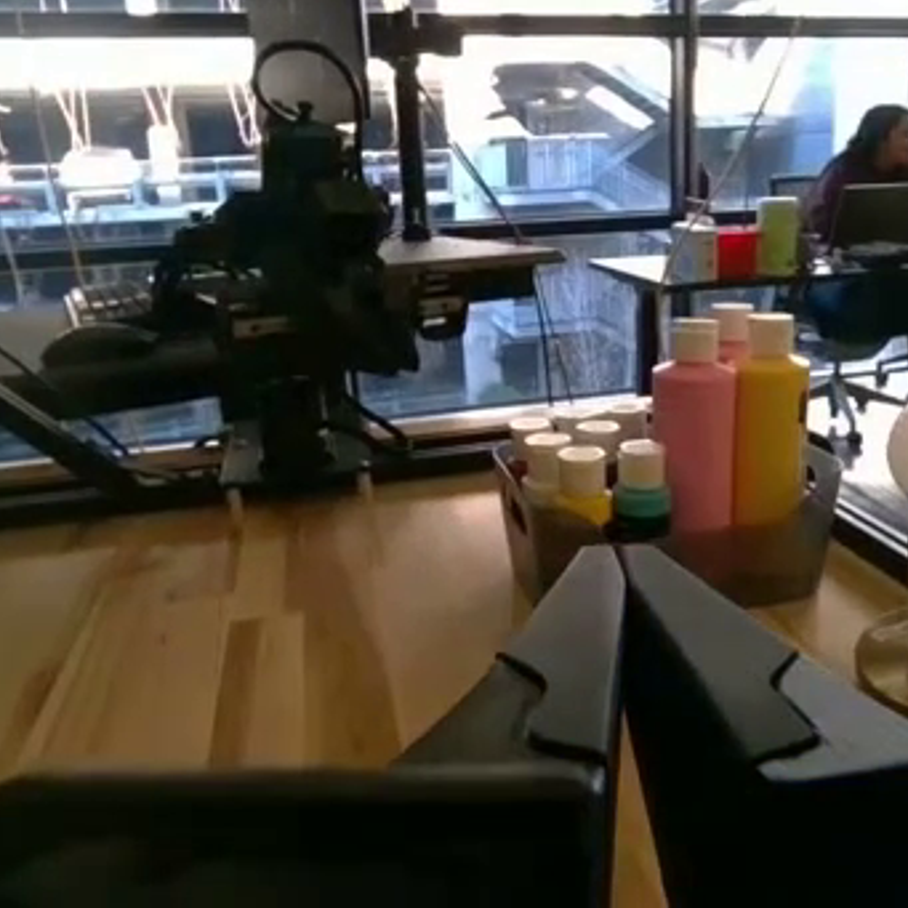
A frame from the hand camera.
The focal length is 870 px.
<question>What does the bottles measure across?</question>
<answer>roughly 4.7 cm</answer>
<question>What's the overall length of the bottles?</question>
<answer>roughly 12.6 cm</answer>
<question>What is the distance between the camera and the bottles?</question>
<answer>roughly 50.8 cm</answer>
